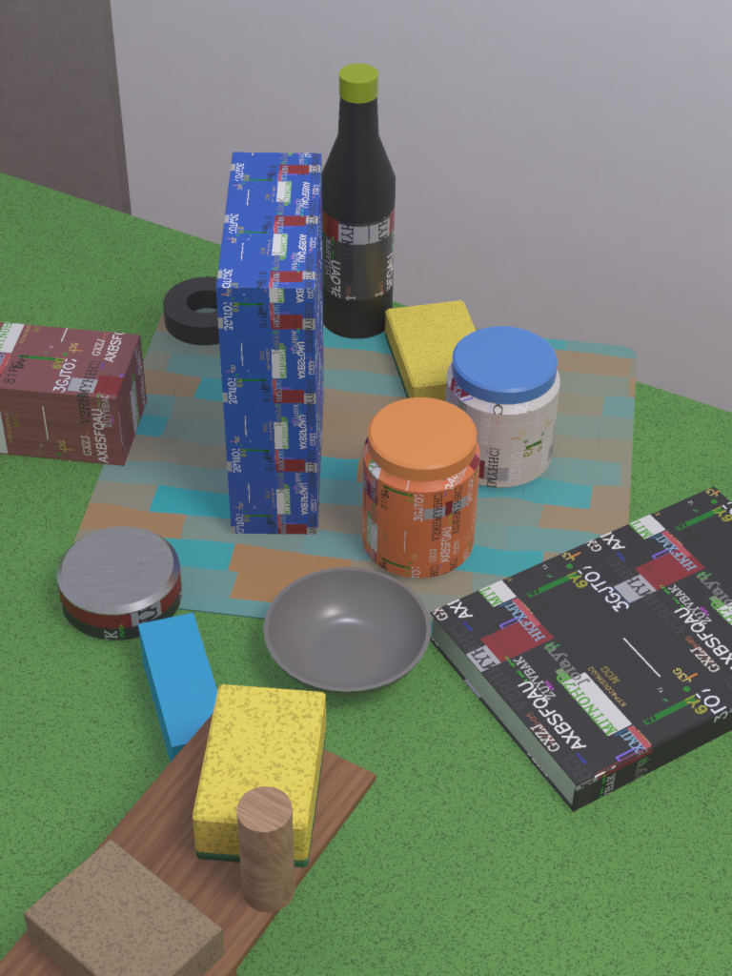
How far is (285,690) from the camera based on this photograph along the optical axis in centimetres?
99.9

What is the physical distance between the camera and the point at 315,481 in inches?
47.91

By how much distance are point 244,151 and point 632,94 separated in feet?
1.49

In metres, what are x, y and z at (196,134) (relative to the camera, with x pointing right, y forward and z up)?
(-0.180, 1.817, 0.377)

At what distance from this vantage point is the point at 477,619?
1.16 metres

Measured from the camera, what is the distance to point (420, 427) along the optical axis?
1176 millimetres

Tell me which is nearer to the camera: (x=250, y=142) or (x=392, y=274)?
(x=392, y=274)

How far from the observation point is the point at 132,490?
1287 mm

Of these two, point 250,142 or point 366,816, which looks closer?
point 366,816

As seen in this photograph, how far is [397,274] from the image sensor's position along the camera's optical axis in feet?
5.91

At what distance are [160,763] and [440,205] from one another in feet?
2.61

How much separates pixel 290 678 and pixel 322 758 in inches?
5.98

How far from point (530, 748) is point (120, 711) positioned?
272 millimetres

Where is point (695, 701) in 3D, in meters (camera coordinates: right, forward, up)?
(0.214, 1.109, -0.139)

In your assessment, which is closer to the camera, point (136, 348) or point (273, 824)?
point (273, 824)

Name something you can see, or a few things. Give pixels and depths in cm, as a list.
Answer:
- can (118, 582): 116.8 cm
- box (273, 341): 113.1 cm

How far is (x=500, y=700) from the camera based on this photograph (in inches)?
44.00

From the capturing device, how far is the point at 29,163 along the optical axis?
2.72 metres
